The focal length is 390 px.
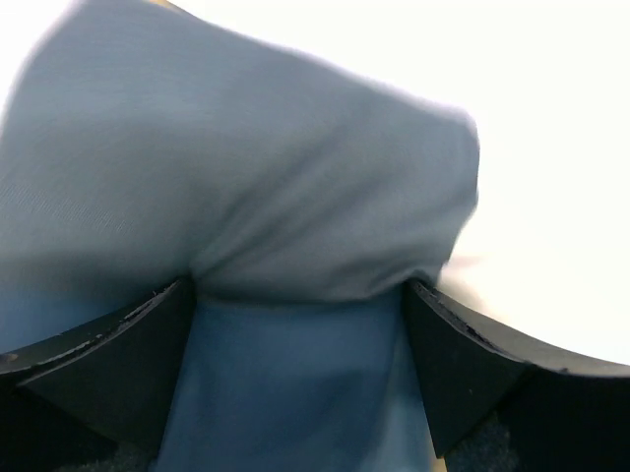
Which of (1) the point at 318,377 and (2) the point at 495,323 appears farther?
(1) the point at 318,377

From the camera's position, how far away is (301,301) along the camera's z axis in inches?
5.47

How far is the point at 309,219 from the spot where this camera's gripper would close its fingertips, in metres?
0.03

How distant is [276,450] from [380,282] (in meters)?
0.07

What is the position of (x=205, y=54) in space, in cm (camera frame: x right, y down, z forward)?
(-3.5, -6.3, 12.9)

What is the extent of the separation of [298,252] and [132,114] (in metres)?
0.07

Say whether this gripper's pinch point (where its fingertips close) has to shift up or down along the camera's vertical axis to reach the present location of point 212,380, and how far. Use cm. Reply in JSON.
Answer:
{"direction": "down", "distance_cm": 3.0}

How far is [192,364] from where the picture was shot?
0.440 ft

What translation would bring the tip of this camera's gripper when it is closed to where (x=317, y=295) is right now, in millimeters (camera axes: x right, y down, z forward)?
(8, 1, -12)

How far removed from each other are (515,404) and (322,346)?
0.249ft

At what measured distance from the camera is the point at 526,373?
64mm

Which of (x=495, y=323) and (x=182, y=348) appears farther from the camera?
(x=182, y=348)

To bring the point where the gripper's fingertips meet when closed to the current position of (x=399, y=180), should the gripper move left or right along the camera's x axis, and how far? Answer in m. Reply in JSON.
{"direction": "right", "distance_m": 0.037}

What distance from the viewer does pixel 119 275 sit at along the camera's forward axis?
123 millimetres

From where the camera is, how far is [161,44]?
0.13 meters

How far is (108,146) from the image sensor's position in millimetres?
119

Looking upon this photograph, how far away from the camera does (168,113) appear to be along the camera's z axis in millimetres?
121

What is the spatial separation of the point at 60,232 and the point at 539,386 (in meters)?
0.13

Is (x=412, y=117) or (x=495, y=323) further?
(x=412, y=117)

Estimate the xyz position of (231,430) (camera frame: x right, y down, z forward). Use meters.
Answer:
(-0.026, 0.063, 0.130)

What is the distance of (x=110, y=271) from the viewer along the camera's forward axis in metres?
0.12

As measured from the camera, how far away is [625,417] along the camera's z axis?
4.8 cm

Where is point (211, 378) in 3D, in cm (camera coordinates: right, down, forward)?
(-3.4, 4.6, 13.3)

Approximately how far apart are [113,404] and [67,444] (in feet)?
0.05

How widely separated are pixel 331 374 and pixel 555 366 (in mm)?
81
